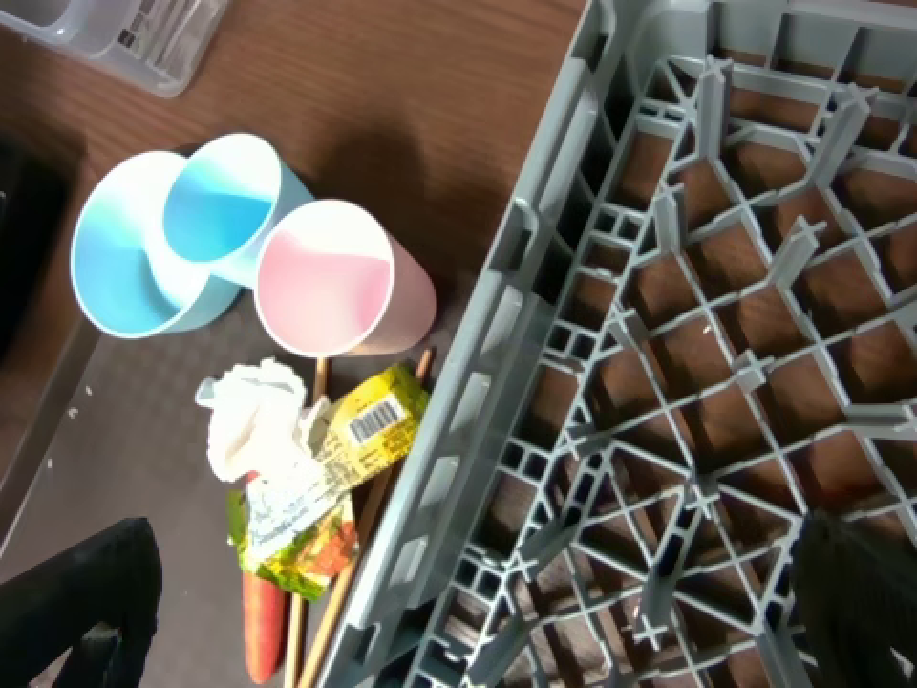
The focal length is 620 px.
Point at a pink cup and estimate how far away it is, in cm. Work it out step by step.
Location: (342, 283)
Edges: (258, 279), (428, 279)
Size in pixels = 428 - 258 = 170 px
Physical size ≈ 8.4 cm
Depth = focal length * physical size / size in pixels = 620 * 8.4 / 170 = 30.6 cm
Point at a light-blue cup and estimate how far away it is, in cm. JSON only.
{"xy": [237, 190], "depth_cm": 34.9}
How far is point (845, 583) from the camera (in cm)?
8.1
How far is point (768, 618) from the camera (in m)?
0.283
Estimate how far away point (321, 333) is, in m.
0.314
